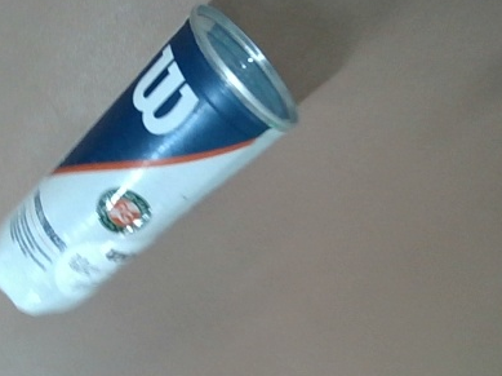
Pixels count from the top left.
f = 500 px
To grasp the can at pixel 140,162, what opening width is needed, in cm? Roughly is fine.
The span of the can at pixel 140,162 from edge to edge is 7 centimetres.
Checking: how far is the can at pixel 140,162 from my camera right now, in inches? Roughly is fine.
Along the camera's viewing axis, the can at pixel 140,162 is 10 inches out.
